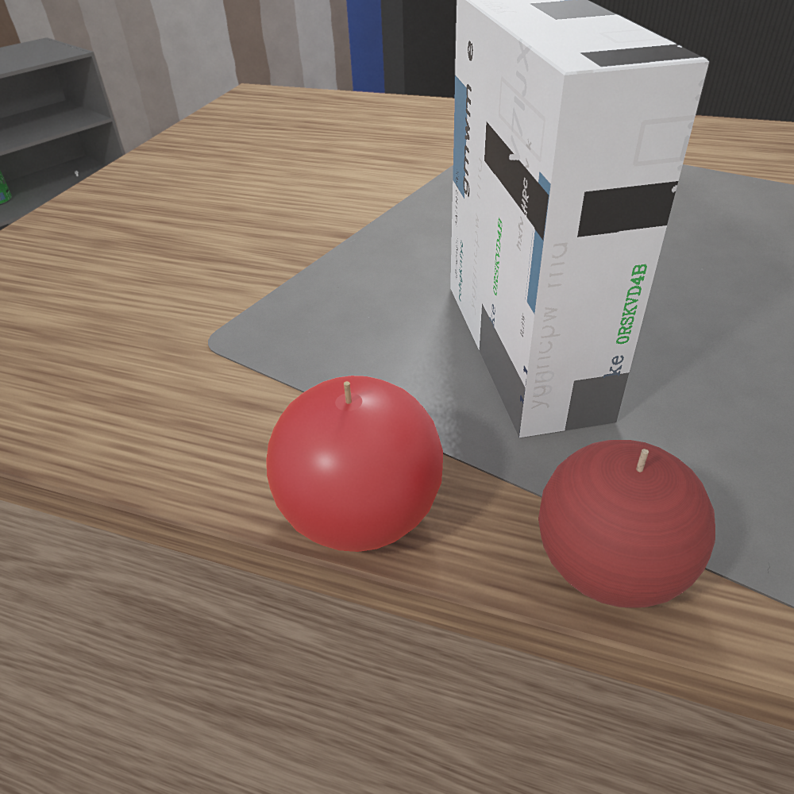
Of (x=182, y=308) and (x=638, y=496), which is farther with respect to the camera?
(x=182, y=308)

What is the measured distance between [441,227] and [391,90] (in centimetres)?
113.9

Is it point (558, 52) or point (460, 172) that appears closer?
point (558, 52)

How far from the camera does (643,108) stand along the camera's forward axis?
251mm

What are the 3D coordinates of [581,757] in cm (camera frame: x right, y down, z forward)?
(31.1, 60.7, 110.6)

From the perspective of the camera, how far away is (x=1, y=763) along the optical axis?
1.130 meters

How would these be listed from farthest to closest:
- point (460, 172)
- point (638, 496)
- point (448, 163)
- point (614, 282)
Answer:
point (448, 163), point (460, 172), point (614, 282), point (638, 496)

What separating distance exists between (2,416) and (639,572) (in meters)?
0.362

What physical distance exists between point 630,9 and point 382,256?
159.1 centimetres

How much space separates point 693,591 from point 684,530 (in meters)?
0.061

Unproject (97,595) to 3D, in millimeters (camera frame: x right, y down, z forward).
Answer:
(-628, 415, 1373)

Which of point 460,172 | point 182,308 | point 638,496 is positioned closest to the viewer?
point 638,496

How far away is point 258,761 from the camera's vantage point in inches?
44.00

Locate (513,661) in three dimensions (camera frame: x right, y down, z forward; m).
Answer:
(0.219, 0.497, 1.235)

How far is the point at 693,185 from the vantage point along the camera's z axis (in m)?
0.594

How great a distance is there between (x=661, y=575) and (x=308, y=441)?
0.479 feet

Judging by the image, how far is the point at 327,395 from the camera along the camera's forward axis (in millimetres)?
284

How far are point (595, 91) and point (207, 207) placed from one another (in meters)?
0.435

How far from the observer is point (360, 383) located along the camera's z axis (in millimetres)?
290

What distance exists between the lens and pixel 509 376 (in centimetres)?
36.2

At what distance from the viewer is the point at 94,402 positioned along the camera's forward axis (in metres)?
0.398

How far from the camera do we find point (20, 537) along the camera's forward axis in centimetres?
149.4
